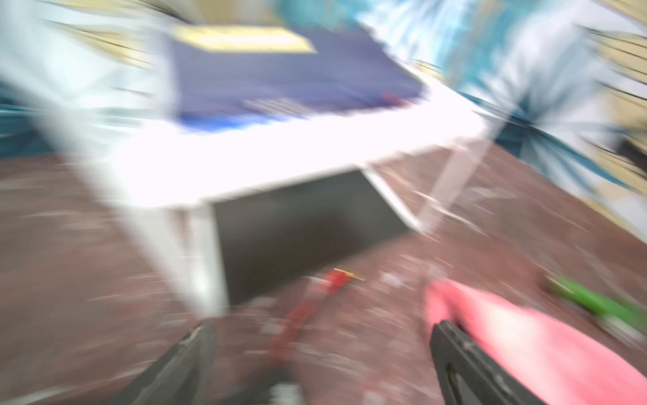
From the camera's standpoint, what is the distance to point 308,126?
15.7cm

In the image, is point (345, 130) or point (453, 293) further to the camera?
point (453, 293)

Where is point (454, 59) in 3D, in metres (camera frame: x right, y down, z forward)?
(0.383, -0.388, 0.660)

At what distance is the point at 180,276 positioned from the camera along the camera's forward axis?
0.892ft

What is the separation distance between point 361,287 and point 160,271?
24.6 cm

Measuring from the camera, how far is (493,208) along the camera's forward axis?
1.339ft

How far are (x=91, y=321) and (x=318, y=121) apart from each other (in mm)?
298

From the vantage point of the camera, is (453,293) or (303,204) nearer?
(453,293)

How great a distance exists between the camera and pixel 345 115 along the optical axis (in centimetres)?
16.8

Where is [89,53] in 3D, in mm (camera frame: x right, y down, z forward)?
(-356, -212, 344)

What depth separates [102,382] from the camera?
0.202 metres

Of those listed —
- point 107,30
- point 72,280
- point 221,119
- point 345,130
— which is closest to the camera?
point 221,119

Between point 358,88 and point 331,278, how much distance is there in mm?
209

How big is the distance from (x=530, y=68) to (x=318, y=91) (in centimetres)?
65.9

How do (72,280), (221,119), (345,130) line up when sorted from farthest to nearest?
(72,280) > (345,130) > (221,119)

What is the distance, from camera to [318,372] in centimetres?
22.3

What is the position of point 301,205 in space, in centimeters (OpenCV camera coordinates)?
(-3.4, 0.6, 35.5)

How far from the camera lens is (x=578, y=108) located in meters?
0.477

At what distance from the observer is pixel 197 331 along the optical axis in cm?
8.0

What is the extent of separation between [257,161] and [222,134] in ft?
0.085

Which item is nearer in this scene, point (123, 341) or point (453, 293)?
point (123, 341)

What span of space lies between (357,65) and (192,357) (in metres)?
0.209

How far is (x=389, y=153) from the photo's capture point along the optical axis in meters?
0.180
